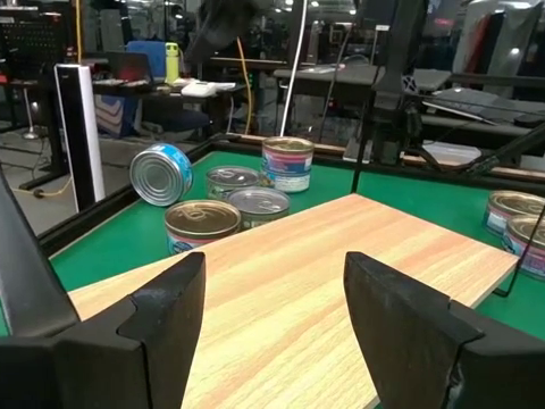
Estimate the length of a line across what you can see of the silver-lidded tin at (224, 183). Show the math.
Physical span ≈ 7.4 cm
Edge pixels: (207, 183), (257, 183)
Span in the image = 257 − 207 = 50 px
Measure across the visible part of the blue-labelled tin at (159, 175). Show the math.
Physical span ≈ 8.8 cm
Edge pixels: (136, 191), (186, 158)
Span in the image = √((186 − 136)² + (191 − 158)²) = 60 px
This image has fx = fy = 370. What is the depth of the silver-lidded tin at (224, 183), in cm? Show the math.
Depth = focal length × physical span / span in the image = 370 × 7.4 / 50 = 54.8 cm
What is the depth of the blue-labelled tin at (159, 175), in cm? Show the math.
Depth = focal length × physical span / span in the image = 370 × 8.8 / 60 = 54.3 cm
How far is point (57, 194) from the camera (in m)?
2.250
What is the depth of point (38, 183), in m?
2.340
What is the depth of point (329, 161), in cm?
72.9
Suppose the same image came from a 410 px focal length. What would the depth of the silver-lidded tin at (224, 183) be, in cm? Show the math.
Depth = focal length × physical span / span in the image = 410 × 7.4 / 50 = 60.7 cm
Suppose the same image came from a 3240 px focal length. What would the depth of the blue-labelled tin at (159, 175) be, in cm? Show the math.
Depth = focal length × physical span / span in the image = 3240 × 8.8 / 60 = 475.2 cm
